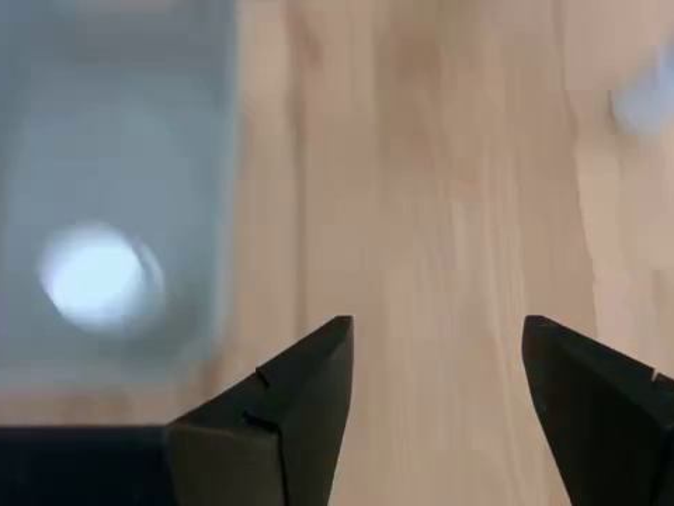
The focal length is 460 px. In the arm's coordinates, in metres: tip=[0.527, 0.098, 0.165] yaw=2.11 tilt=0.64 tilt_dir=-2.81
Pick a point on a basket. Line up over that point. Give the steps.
Basket: pixel (83, 169)
Where the gripper would land: (367, 359)
Offset right in the image ≈ -0.167 m
Offset up in the image ≈ 0.105 m
Image right, in the arm's axes = (cos(yaw), sin(yaw)) = (cos(2.11), sin(2.11)) = (-0.513, 0.858)
Image up, in the arm's axes = (-sin(yaw), cos(yaw)) = (-0.858, -0.513)
Move = offset right * image right + offset up * image up = -0.167 * (-0.513, 0.858) + 0.105 * (-0.858, -0.513) = (-0.004, -0.197) m
Goal = tip + move = (0.527, 0.098) + (-0.004, -0.197) = (0.523, -0.099) m
Distance to move = sqrt((-0.004)^2 + (-0.197)^2) = 0.197 m
Lined up to begin with (within 0.02 m)? 0.197 >= 0.02, so no
